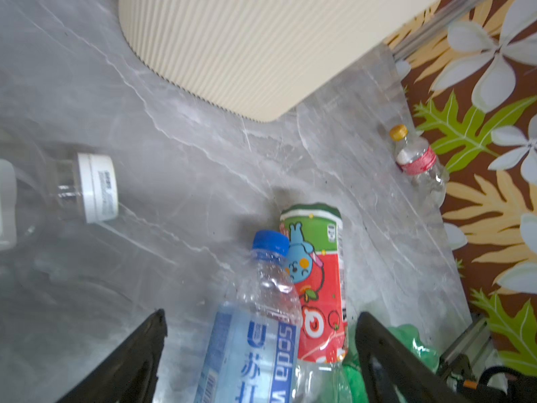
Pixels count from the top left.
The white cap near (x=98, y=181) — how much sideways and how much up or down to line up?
left: 9.2 cm, up: 3.8 cm

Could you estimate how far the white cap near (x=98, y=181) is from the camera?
12.9 cm

